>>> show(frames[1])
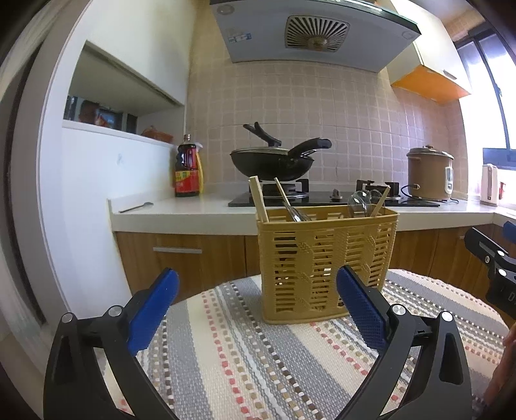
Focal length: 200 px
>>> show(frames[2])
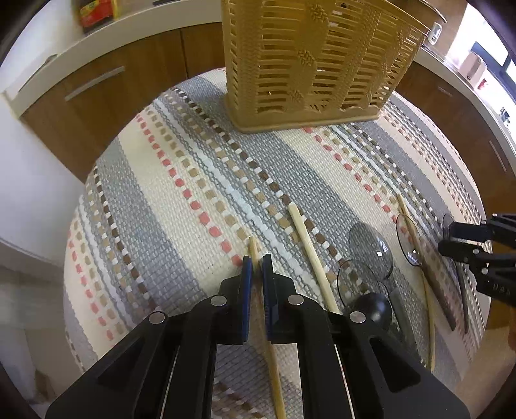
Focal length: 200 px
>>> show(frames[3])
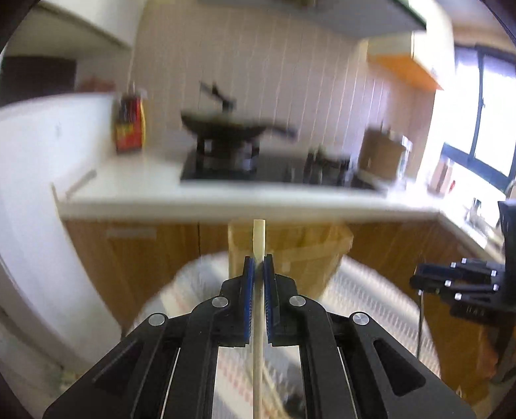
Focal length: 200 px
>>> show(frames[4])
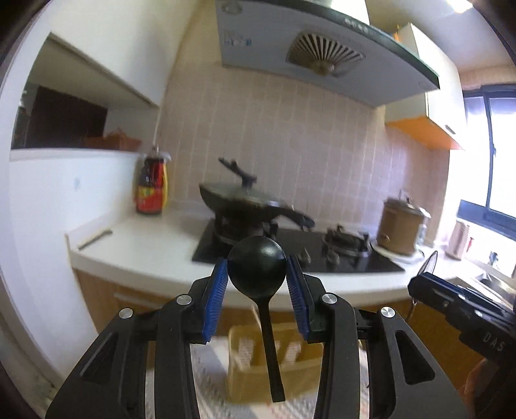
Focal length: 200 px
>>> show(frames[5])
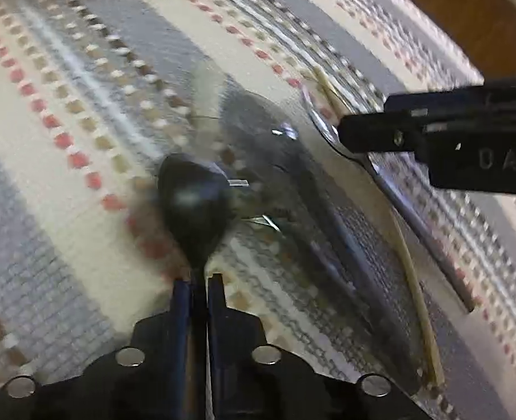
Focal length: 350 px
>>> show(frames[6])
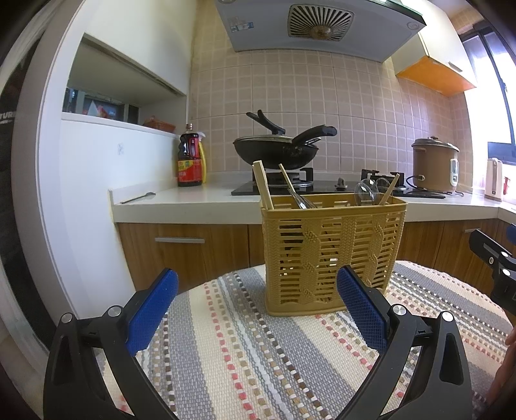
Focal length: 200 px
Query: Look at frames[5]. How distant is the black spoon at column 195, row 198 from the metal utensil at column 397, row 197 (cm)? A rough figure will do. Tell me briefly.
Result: 12 centimetres or so.
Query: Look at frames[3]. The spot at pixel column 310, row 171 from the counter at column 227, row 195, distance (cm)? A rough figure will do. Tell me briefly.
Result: Around 41 centimetres.
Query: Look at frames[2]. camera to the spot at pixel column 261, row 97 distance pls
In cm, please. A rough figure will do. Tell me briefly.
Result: Approximately 14 centimetres.
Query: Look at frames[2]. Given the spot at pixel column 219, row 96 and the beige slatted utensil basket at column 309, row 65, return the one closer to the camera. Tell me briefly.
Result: The beige slatted utensil basket at column 309, row 65 is the nearer one.
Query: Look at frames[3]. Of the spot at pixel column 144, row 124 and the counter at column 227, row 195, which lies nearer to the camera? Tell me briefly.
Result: The counter at column 227, row 195, I think.
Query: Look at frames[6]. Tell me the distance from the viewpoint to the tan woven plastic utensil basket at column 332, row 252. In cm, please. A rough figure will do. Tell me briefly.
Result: It's about 21 centimetres away.
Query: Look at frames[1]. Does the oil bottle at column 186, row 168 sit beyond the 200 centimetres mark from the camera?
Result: No.
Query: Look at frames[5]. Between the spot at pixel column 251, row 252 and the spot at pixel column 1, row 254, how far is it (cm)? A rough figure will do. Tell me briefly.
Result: 11 centimetres or so.
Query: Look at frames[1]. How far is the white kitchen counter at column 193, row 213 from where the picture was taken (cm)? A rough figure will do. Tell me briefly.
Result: Around 45 centimetres.
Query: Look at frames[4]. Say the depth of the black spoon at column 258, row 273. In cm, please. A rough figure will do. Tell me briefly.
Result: Estimated at 11 centimetres.
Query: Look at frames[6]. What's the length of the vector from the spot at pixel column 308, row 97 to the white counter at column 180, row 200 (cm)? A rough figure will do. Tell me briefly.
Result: Around 84 centimetres.
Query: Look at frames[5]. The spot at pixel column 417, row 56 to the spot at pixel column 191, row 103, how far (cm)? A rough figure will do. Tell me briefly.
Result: Close to 23 centimetres.
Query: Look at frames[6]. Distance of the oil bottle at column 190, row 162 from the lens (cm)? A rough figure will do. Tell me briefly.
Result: Looks like 82 centimetres.
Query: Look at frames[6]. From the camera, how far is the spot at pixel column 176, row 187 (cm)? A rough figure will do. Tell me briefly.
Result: Roughly 86 centimetres.
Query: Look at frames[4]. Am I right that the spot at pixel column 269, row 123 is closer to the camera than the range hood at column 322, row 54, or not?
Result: No.
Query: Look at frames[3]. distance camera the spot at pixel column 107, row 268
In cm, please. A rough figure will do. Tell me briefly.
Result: Its depth is about 47 centimetres.
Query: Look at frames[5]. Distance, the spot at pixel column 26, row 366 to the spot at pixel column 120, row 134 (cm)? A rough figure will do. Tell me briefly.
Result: The distance is about 11 centimetres.
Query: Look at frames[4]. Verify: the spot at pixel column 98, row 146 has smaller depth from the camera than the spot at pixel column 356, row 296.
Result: No.
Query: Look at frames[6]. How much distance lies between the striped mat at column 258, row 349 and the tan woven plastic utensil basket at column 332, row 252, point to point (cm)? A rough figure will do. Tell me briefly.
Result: 14 centimetres
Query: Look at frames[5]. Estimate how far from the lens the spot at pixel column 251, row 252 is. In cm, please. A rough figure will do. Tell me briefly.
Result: Around 15 centimetres.
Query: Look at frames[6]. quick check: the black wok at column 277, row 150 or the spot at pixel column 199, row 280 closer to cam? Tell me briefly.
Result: The spot at pixel column 199, row 280 sits closer.
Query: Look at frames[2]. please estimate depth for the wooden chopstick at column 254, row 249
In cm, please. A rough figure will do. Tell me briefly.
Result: It's 13 centimetres away.
